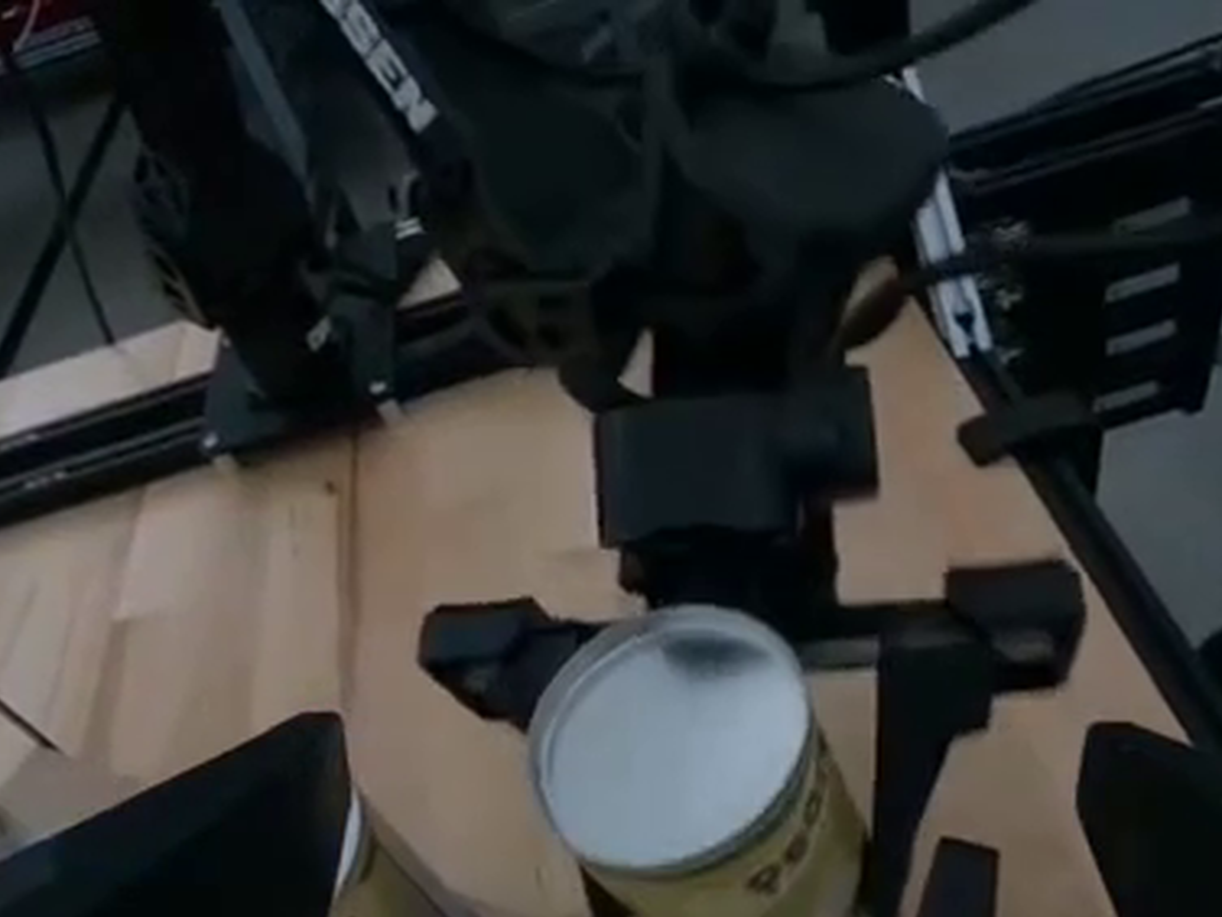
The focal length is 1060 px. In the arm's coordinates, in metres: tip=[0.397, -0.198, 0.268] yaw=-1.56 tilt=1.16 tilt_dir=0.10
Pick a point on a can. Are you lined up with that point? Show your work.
Can: at (690, 791)
Going straight down, the gripper lands: below the picture
Error right in the picture ≈ -0.023 m
Error up in the picture ≈ 0.072 m
Picture right, in the arm's axes = (cos(yaw), sin(yaw)) = (cos(-1.56), sin(-1.56)) = (0.011, -1.000)
Picture up, in the arm's axes = (-sin(yaw), cos(yaw)) = (1.000, 0.011)
Move = error right × picture right + error up × picture up = -0.023 × (0.011, -1.000) + 0.072 × (1.000, 0.011) = (0.072, 0.024) m
Target = tip + move = (0.397, -0.198) + (0.072, 0.024) = (0.469, -0.174) m
Length of the move = √(0.072² + 0.024²) = 0.076 m
Lined up (within 0.02 m)? 0.076 ≥ 0.02, so no
